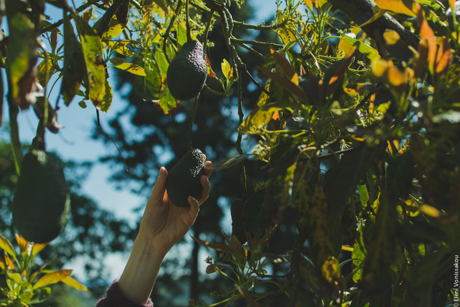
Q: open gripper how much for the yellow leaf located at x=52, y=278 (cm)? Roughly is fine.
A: 2 centimeters
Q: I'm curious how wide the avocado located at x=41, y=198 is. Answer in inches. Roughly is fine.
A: 3 inches
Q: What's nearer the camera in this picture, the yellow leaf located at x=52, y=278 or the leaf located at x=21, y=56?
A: The leaf
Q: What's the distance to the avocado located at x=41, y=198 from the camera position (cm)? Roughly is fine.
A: 47 centimeters
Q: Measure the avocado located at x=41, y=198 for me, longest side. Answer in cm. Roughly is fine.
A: 11 centimeters
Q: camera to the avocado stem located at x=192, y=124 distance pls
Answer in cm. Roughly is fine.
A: 71 centimeters
